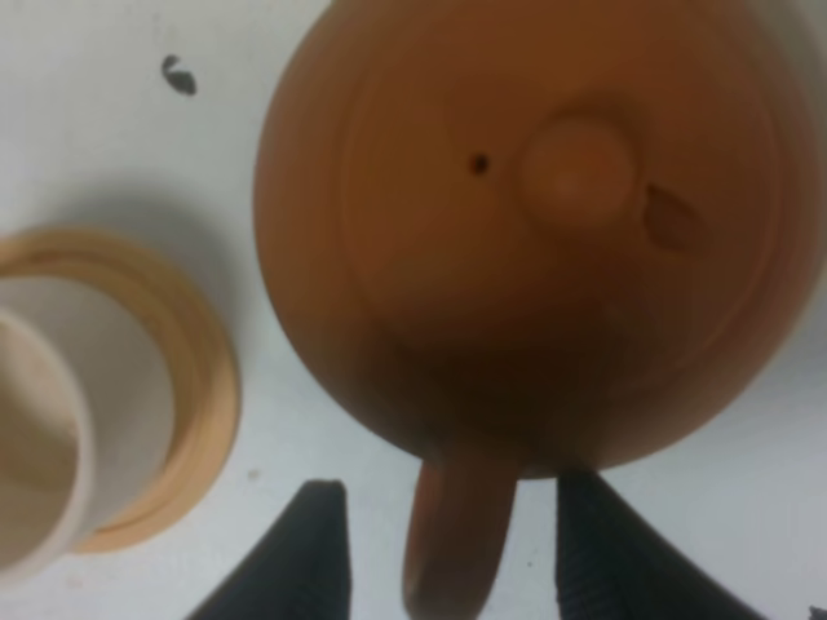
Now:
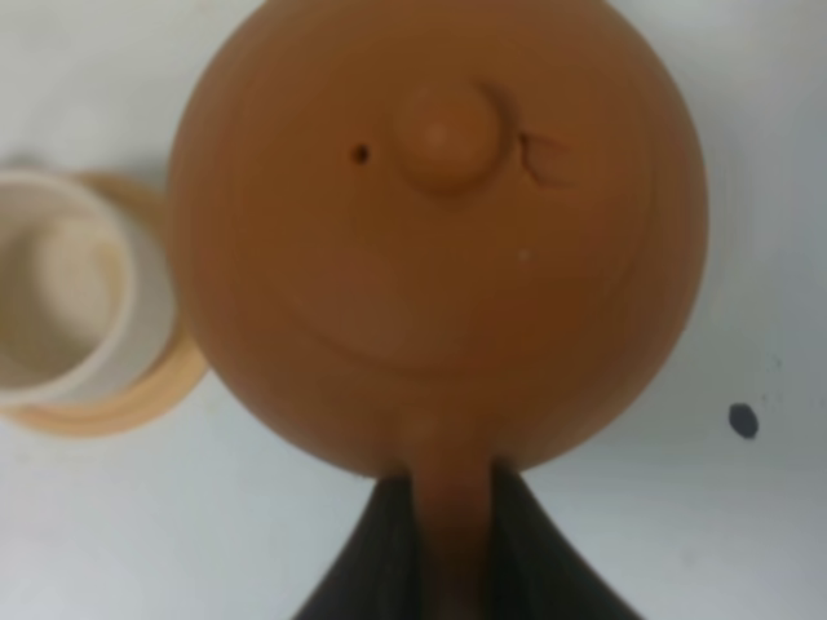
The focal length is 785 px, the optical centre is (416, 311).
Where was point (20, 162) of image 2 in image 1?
out of view
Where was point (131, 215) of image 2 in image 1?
[86, 278]
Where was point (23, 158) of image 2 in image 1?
out of view
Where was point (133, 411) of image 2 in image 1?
[173, 502]
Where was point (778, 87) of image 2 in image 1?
out of view
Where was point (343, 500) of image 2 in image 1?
hidden
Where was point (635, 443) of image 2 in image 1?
[800, 381]
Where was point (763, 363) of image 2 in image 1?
out of view
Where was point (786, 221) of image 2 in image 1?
out of view
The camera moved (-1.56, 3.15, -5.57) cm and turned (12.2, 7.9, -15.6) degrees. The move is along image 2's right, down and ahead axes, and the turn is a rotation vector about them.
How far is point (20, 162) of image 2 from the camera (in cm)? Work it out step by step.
Same point in image 1: out of view, so can't triangulate
Depth ≈ 21.9 cm
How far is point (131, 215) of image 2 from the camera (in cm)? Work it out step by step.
Same point in image 1: (86, 278)
Lens distortion: small
Corrected for the turn = (86, 278) rotated by (-12.2, -7.9, 15.6) degrees = (-50, 338)
Parallax in x = -50 - 131 = -181 px
Pixels from centre = -50 - 416 = -466 px
Depth = (focal length · move right - pixels from centre · move ahead) / parallax = (785 · (-1.56) - (-466) · (-5.57)) / (-181) = (-1224.6 - 2595.62) / (-181) = -3820.22 / (-181) = 21.1 cm
